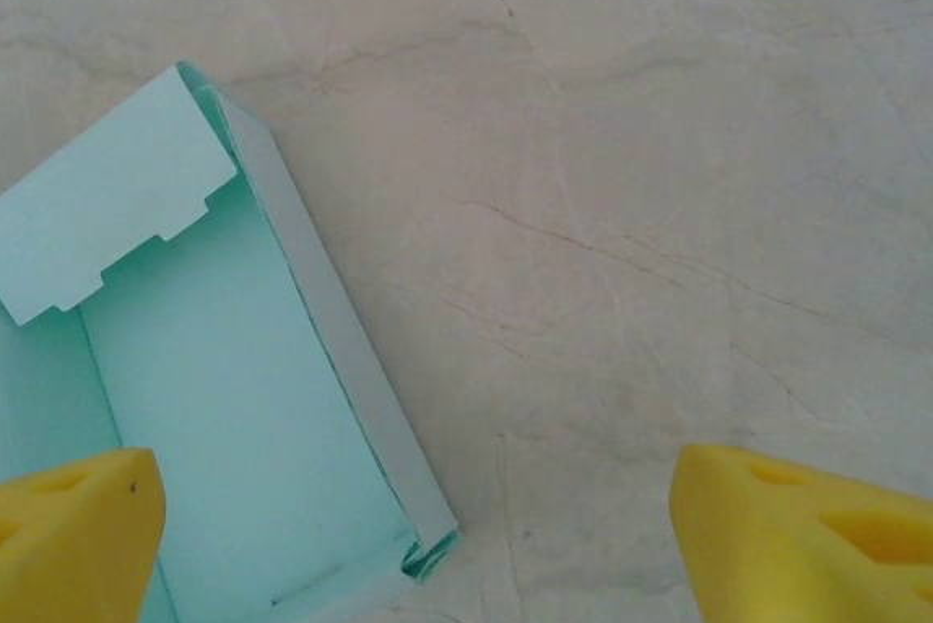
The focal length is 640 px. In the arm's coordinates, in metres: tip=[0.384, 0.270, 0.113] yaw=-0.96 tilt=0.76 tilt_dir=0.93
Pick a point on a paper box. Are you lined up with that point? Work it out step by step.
Paper box: pixel (147, 298)
Where the gripper would land, going straight down: (510, 443)
Offset right in the image ≈ -0.131 m
Offset up in the image ≈ 0.049 m
Image right, in the arm's axes = (cos(yaw), sin(yaw)) = (cos(-0.96), sin(-0.96)) = (0.574, -0.819)
Image up, in the arm's axes = (-sin(yaw), cos(yaw)) = (0.819, 0.574)
Move = offset right · image right + offset up · image up = -0.131 · (0.574, -0.819) + 0.049 · (0.819, 0.574) = (-0.035, 0.135) m
Goal = tip + move = (0.384, 0.270) + (-0.035, 0.135) = (0.349, 0.405) m
Distance to move = √((-0.035)² + 0.135²) = 0.139 m
Lined up (within 0.02 m)? 0.139 ≥ 0.02, so no
